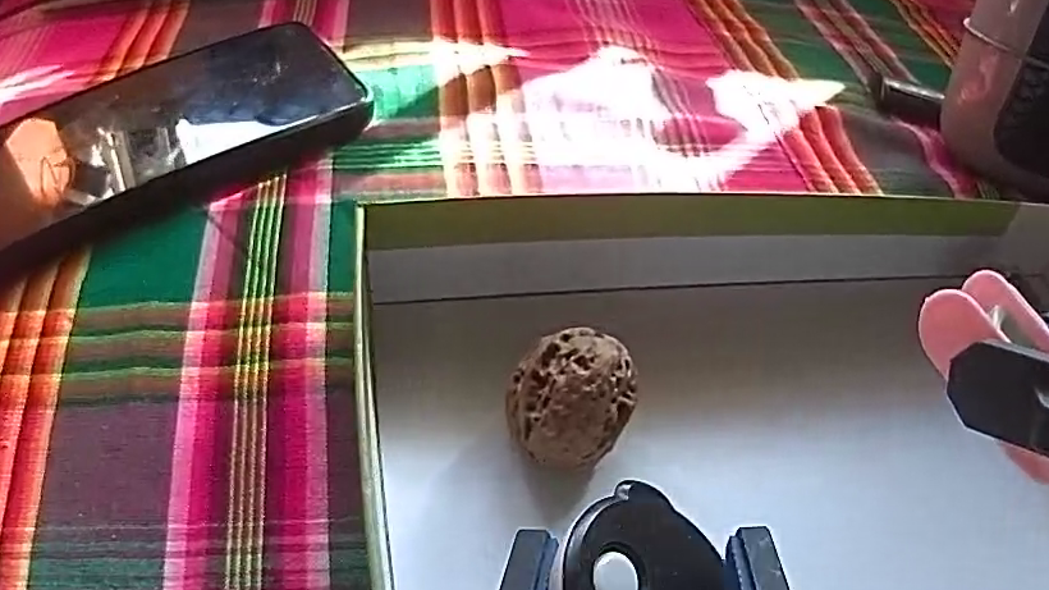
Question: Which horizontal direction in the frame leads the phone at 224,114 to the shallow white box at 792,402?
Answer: Right.

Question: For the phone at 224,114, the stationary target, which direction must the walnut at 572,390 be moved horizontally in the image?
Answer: Left.

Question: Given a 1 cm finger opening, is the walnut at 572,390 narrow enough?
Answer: No.

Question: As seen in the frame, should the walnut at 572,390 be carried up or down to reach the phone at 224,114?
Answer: Up.

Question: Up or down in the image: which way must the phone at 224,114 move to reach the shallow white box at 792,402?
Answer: Down.

